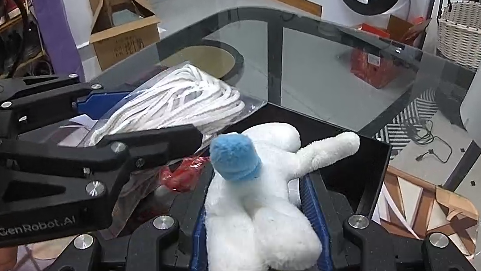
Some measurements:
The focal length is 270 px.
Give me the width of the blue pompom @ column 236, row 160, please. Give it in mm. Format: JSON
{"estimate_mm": 16}
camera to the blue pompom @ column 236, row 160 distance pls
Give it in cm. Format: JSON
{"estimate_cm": 8.6}
